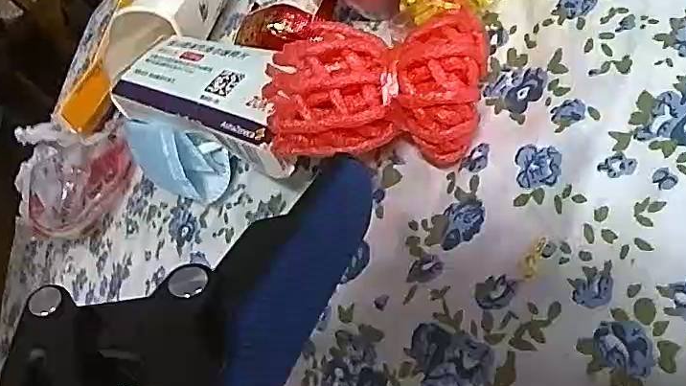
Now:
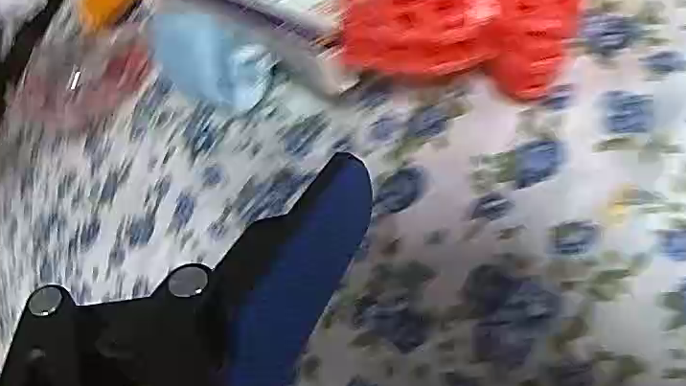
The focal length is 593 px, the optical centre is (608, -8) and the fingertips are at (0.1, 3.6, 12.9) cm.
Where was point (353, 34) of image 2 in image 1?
[280, 127]
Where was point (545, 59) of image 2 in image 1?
[451, 127]
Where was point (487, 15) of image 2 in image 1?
[391, 94]
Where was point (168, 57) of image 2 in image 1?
[143, 159]
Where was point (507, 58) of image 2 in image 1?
[418, 131]
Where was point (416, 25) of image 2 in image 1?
[333, 110]
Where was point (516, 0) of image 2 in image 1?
[416, 75]
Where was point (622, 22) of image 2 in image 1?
[530, 74]
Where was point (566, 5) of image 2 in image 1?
[459, 74]
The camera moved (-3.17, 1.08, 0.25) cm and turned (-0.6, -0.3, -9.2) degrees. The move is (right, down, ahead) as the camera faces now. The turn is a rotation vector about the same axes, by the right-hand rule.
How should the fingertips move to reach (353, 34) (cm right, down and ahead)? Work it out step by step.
Same point in image 1: (280, 127)
Lens distortion: too large to triangulate
Estimated depth ≈ 15.5 cm
Right of the camera ≈ -7.2 cm
Down from the camera ≈ 1.2 cm
From the fingertips = (right, down, depth) − fingertips = (-7.2, 1.2, 15.5) − (0.1, 3.6, 12.9) = (-7.3, -2.4, 2.6) cm
Between the fingers? no
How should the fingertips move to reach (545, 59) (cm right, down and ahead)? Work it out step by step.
Same point in image 1: (451, 127)
Lens distortion: small
With the camera's turn undone = (451, 127) rotated by (0.6, 0.3, 9.2) degrees = (436, 94)
Parallax in x = 436 − 545 = -109 px
Pixels from centre = 436 − 608 = -172 px
Depth = (focal length × move right − pixels from centre × move ahead) ÷ parallax = (593 × (-3.17) − (-172) × 0.25) ÷ (-109) = (-1879.81 − (-43)) ÷ (-109) = -1836.81 ÷ (-109) = 16.9 cm
Right of the camera = (x − centre x) × depth ÷ focal length = (545 − 608) × 16.9 ÷ 593 = -1.8 cm
Down from the camera = (y − centre y) × depth ÷ focal length = (59 − (-8)) × 16.9 ÷ 593 = 1.9 cm
From the fingertips = (right, down, depth) − fingertips = (-1.8, 1.9, 16.9) − (0.1, 3.6, 12.9) = (-1.9, -1.7, 4.0) cm
Between the fingers? no
